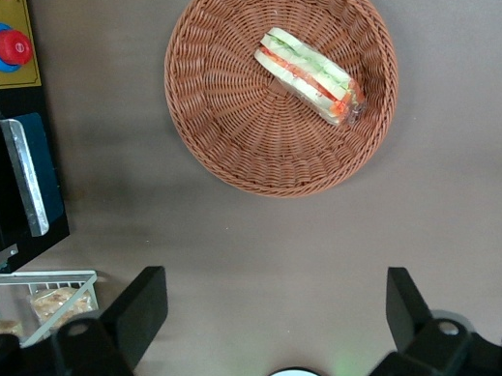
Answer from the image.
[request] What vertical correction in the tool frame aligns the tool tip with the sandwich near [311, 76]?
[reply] That's 0.093 m up, gripper frame.
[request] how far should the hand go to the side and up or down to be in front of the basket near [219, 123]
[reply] It needs 0.110 m to the left and 0.033 m up.
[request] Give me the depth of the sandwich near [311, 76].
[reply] 0.410 m or so.
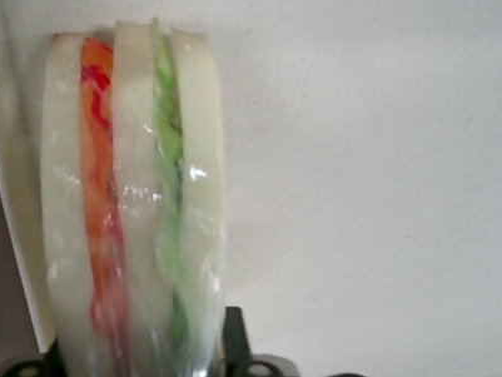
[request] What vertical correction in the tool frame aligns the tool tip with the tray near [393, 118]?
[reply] That's 0.069 m up, gripper frame.
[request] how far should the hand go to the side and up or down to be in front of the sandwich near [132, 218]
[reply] It needs 0.003 m to the left and 0.050 m up.
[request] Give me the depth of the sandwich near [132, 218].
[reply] 0.112 m or so.
